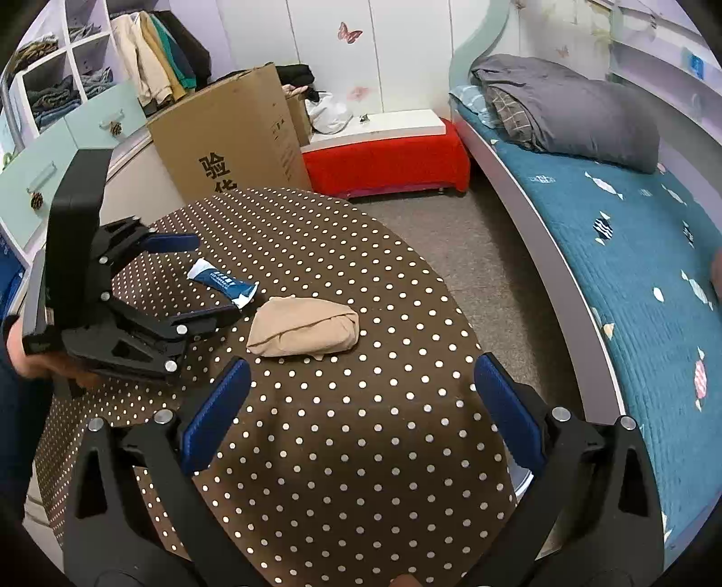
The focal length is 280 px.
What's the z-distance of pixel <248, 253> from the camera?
234 millimeters
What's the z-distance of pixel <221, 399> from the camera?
83 millimeters
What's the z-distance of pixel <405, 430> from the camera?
125 millimeters
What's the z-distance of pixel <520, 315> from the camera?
894 millimeters
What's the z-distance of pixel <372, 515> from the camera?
98 millimeters
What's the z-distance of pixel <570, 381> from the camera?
691 millimeters
